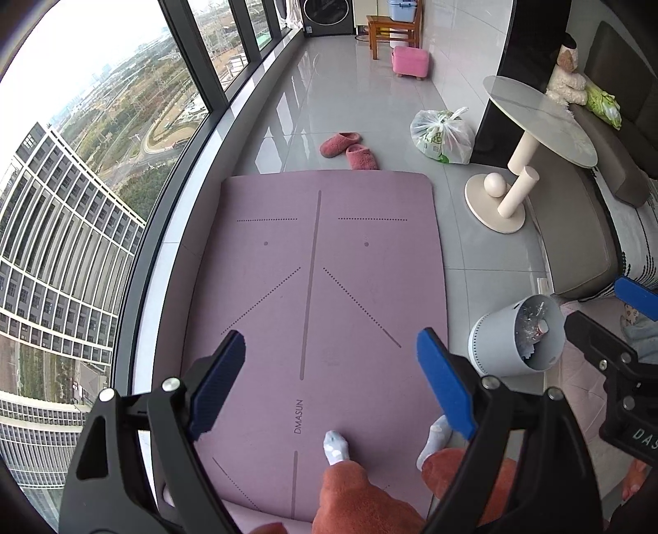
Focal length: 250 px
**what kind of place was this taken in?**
it's a room high up in a building, with big windows looking out over other buildings and greenery.

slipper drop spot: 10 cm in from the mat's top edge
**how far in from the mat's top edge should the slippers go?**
10 cm

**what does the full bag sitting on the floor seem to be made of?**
thin plastic

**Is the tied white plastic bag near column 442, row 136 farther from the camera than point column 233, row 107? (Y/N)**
N.

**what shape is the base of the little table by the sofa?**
the base is a flat round disc.

